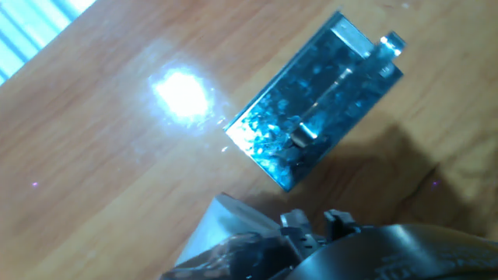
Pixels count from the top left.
The camera is separated from the point at (161, 125) by 378 mm.
The point at (161, 125) and the point at (198, 156) sit about 52 mm from each other.
Relative to the camera, the point at (184, 131) sits at a depth of 380 mm.
